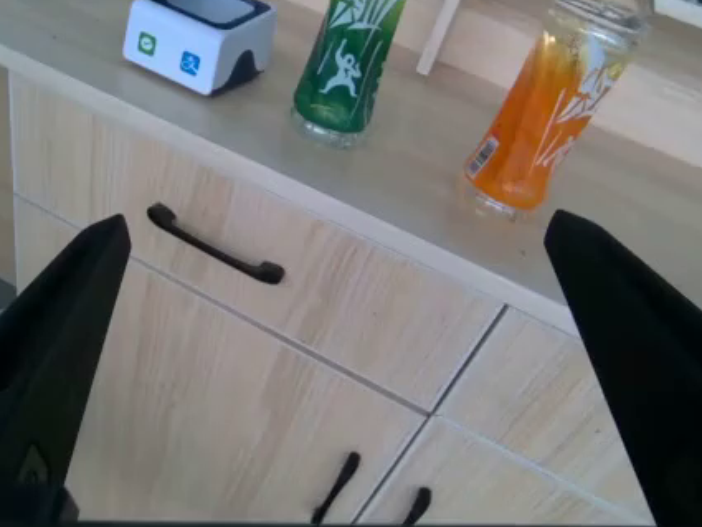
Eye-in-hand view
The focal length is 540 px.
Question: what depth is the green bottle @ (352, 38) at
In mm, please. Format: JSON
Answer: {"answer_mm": 381}

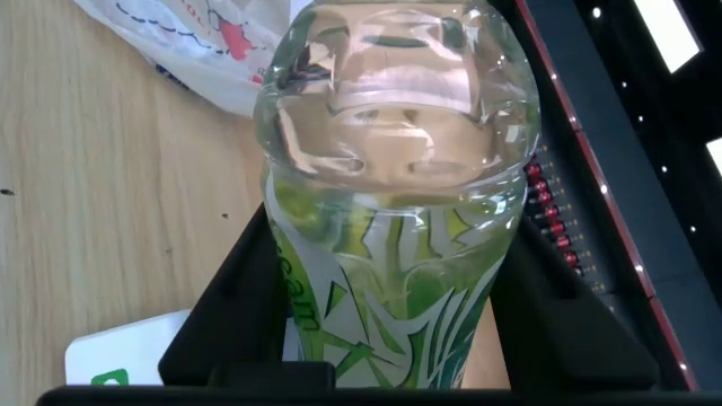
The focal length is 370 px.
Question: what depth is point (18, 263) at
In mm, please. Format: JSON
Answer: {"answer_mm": 142}

